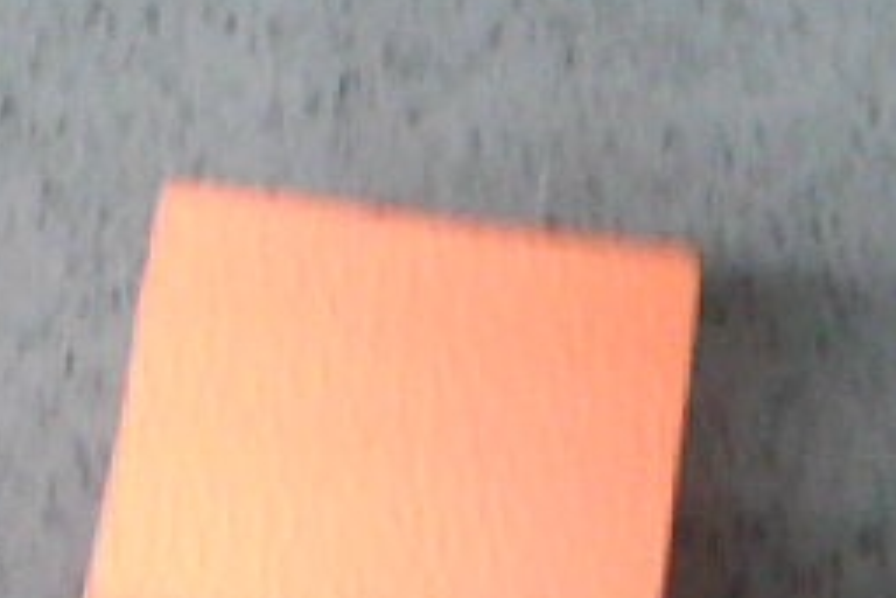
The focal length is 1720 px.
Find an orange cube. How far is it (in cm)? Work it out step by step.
Position in the image: (390, 505)
Endpoints: (114, 466), (665, 544)
Size in pixels = sqrt((665 - 114)**2 + (544 - 466)**2) = 556 px
Actual size ~ 5.9 cm
Depth = focal length * actual size / size in pixels = 1720 * 5.9 / 556 = 18.3 cm
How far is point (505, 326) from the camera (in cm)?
18.8
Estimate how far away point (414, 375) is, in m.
0.187
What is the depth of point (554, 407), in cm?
18.5
